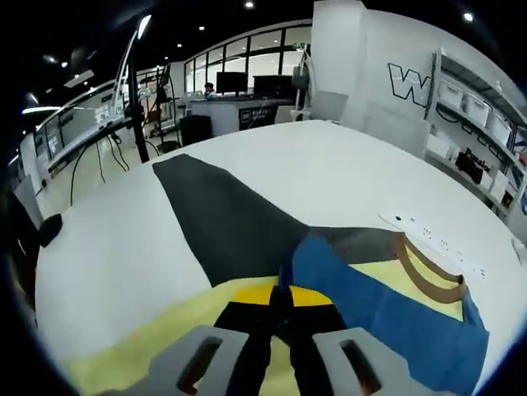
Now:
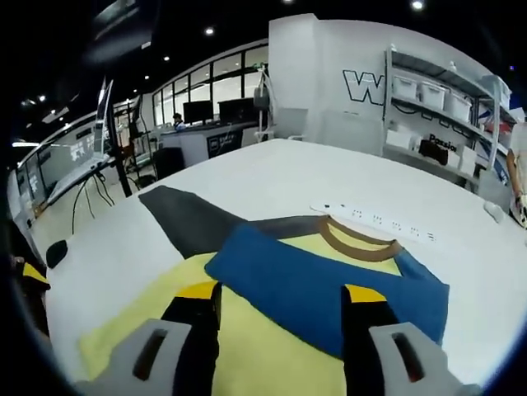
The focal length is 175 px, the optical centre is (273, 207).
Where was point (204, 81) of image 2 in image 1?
[240, 54]
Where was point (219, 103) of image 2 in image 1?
[254, 77]
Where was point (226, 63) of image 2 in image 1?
[264, 39]
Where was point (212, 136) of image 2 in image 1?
[244, 108]
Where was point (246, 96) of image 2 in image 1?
[283, 73]
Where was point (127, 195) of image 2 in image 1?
[143, 160]
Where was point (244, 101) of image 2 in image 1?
[282, 78]
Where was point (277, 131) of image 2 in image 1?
[313, 113]
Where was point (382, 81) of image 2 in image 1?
[427, 82]
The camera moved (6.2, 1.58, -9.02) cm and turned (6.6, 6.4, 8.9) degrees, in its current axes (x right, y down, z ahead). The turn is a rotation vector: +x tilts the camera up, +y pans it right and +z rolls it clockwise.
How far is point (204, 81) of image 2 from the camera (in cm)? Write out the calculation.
Same point in image 1: (240, 54)
Lens distortion: too large to triangulate
Depth ~ 333.6 cm
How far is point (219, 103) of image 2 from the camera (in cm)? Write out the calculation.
Same point in image 1: (254, 77)
Lens distortion: too large to triangulate
Depth ~ 321.0 cm
